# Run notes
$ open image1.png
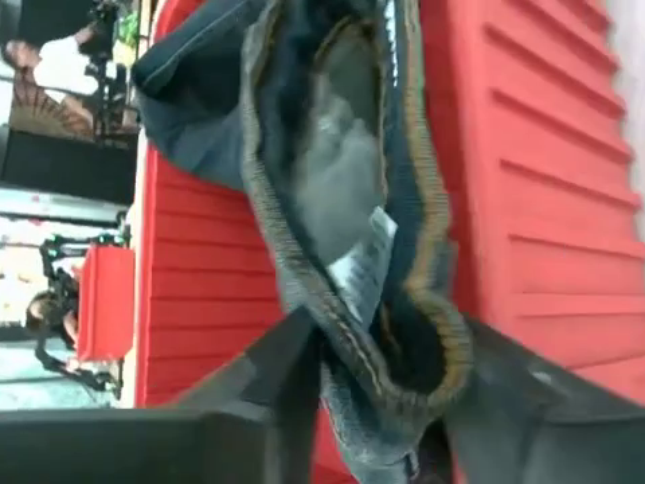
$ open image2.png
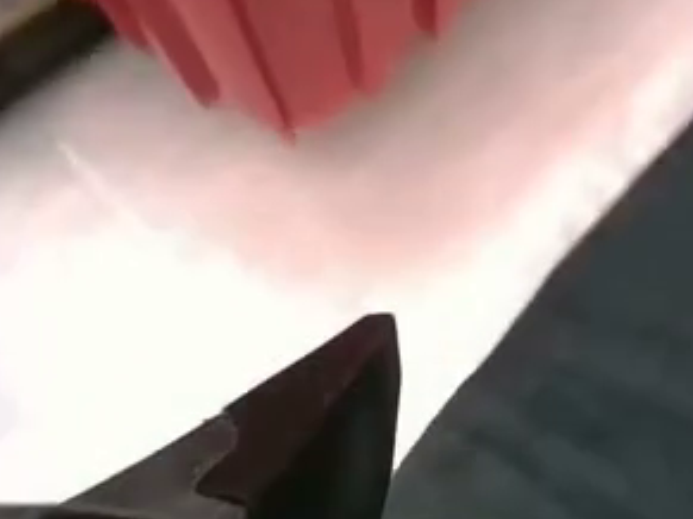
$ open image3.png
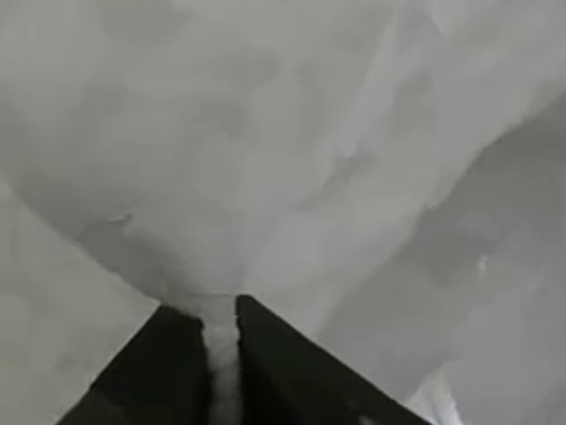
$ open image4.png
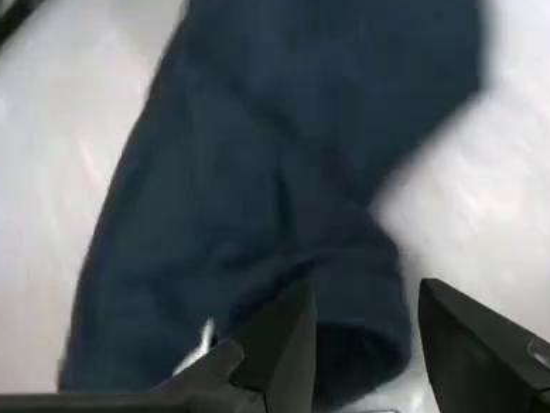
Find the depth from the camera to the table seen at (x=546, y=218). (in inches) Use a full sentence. From the lens, the table seen at (x=546, y=218) is about 7.2 inches away.
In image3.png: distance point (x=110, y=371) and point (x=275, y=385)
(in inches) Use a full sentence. As the crow flies, point (x=110, y=371) to point (x=275, y=385) is 0.7 inches.
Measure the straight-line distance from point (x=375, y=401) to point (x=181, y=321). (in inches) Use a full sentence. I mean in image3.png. As the crow flies, point (x=375, y=401) to point (x=181, y=321) is 1.2 inches.
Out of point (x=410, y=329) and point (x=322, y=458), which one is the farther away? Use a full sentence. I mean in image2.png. Out of point (x=410, y=329) and point (x=322, y=458), the one further from the camera is point (x=410, y=329).
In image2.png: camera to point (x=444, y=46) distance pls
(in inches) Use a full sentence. Point (x=444, y=46) has a depth from the camera of 10.9 inches.
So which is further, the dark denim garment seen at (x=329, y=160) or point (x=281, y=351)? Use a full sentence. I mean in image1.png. Comparing point (x=281, y=351) and the dark denim garment seen at (x=329, y=160), the more distant object is the dark denim garment seen at (x=329, y=160).
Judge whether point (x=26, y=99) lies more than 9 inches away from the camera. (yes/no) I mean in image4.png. yes
